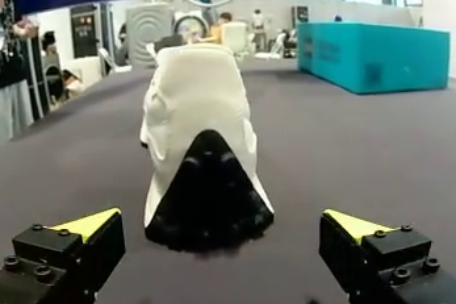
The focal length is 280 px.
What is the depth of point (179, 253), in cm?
16.2
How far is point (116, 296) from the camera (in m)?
0.124
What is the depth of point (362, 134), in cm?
31.8
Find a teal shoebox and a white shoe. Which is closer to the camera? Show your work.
Teal shoebox: at (360, 57), depth ≈ 47.8 cm
White shoe: at (197, 133), depth ≈ 14.7 cm
Depths: 14.7 < 47.8
Closer to the camera: white shoe
